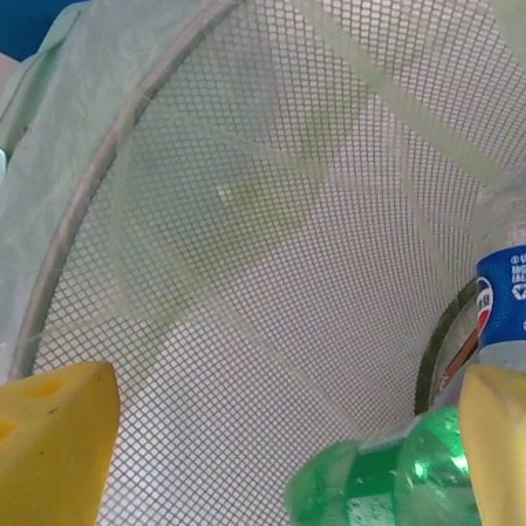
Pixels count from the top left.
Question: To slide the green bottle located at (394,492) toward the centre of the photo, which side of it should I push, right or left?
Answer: Right.

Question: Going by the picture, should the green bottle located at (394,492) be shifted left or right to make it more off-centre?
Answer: Right.

